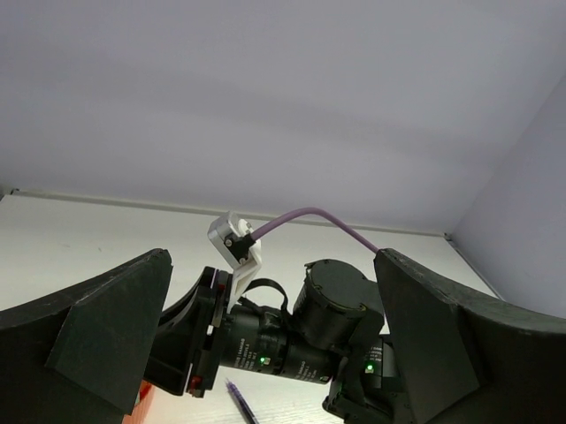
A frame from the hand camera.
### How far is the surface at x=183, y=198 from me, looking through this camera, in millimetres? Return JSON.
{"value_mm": 796}

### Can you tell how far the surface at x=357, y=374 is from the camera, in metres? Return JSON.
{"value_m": 0.289}

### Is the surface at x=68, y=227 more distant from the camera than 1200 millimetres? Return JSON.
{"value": false}

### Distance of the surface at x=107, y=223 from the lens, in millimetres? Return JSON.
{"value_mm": 668}

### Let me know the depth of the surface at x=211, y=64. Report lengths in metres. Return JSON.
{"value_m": 0.642}

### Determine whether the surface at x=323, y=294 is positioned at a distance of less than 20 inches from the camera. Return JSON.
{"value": true}

